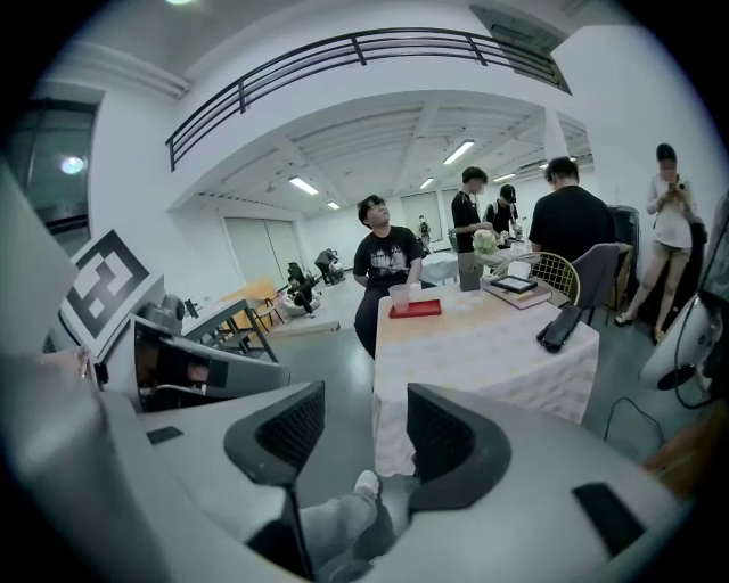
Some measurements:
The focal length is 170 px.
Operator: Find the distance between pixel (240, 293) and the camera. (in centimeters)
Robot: 277 centimeters
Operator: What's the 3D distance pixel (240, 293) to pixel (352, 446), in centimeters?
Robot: 313 centimeters
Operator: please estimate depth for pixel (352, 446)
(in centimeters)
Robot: 75 centimeters
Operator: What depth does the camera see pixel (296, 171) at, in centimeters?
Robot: 262 centimeters
